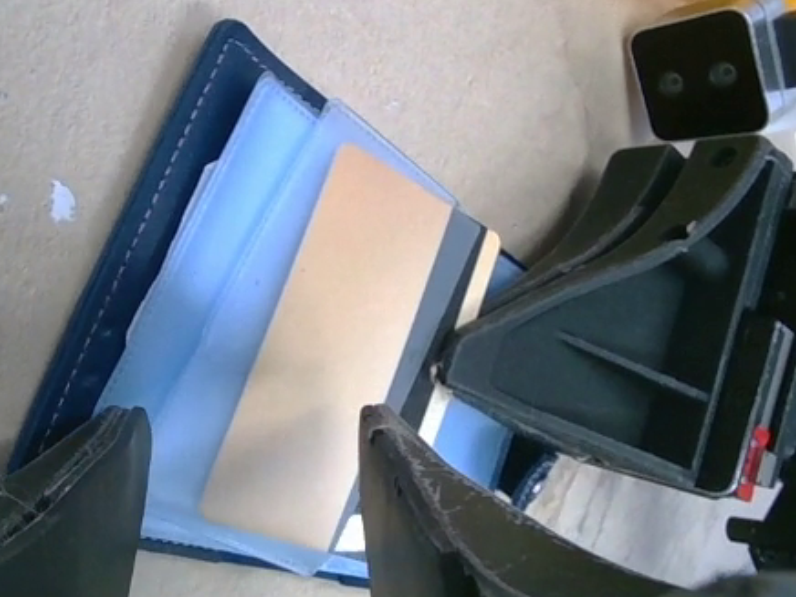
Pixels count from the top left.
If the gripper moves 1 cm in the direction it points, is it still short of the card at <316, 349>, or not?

yes

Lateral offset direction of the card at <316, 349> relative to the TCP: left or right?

right

